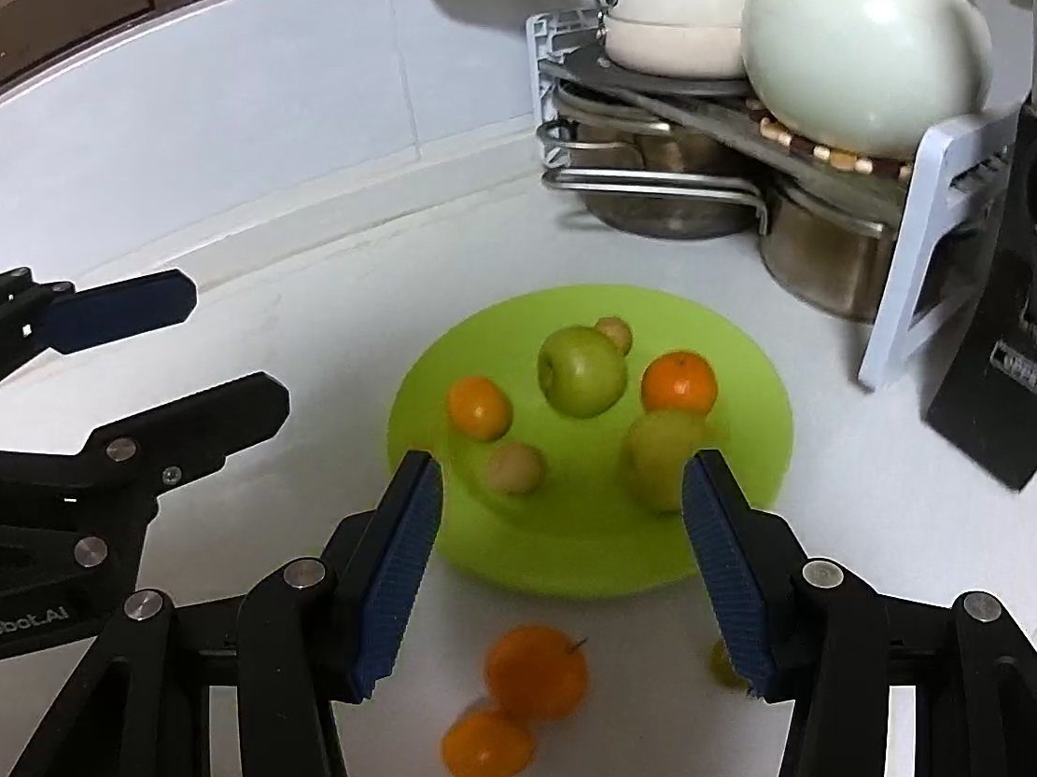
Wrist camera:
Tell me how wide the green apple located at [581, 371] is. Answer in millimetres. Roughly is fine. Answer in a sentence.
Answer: To fit around the green apple located at [581, 371], the fingers should spread 46 mm.
